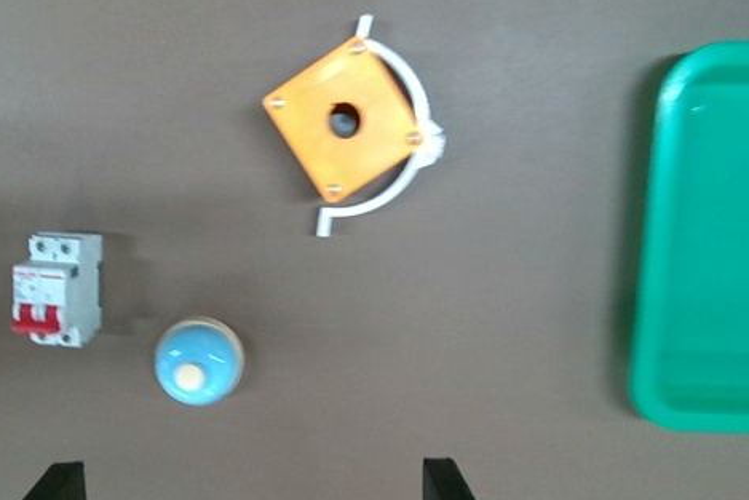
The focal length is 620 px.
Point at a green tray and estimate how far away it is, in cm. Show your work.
Location: (717, 323)
Edge pixels: (715, 43), (715, 430)
Apparent size = 430 - 43 = 387 px
Physical size: about 26.0 cm
Distance = focal length * physical size / apparent size = 620 * 26.0 / 387 = 41.7 cm
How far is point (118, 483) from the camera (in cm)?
49.8
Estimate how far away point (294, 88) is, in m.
0.376
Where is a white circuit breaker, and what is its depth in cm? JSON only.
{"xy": [58, 312], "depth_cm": 40.8}
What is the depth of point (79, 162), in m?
0.455
